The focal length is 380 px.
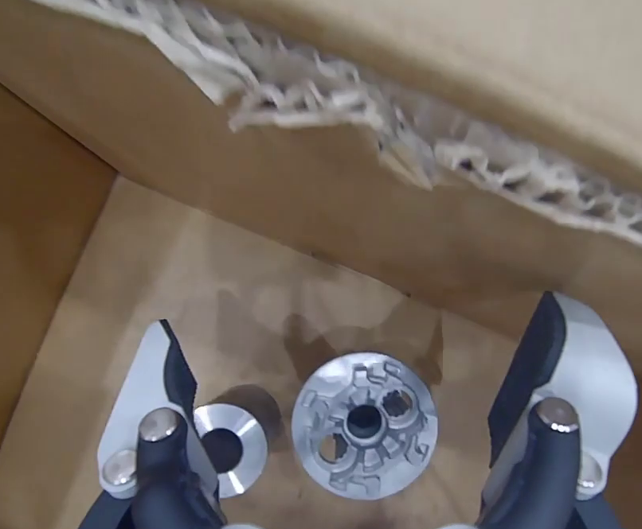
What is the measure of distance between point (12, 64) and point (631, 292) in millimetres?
182

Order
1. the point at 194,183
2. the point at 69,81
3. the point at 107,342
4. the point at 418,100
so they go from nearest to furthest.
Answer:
the point at 418,100
the point at 69,81
the point at 194,183
the point at 107,342

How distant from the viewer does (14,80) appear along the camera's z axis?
5.23 inches

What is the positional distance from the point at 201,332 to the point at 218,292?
0.023m

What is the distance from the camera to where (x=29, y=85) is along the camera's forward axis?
132mm

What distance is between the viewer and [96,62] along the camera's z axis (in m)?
0.094

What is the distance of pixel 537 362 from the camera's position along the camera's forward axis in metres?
0.084

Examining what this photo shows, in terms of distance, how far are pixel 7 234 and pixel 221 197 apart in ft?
0.289

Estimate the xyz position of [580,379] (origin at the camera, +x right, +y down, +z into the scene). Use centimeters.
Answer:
(5.5, 2.5, 7.5)

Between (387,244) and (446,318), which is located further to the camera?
(446,318)

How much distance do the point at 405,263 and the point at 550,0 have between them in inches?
4.20

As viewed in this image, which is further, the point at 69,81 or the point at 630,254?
the point at 69,81

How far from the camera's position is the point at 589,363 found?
7.6cm

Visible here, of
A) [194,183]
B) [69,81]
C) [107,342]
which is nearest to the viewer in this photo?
[69,81]

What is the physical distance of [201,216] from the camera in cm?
22.1

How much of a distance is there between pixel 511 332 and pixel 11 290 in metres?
0.237

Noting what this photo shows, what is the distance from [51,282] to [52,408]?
6.7 cm

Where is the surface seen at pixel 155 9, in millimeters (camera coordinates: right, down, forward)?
(-27, -42, 67)

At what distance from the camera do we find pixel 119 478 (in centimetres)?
8.1

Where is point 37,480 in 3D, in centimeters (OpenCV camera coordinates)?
(-14.8, 11.3, 20.6)

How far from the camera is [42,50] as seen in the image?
0.101 m

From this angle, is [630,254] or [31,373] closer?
[630,254]

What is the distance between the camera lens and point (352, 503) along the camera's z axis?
0.197 meters
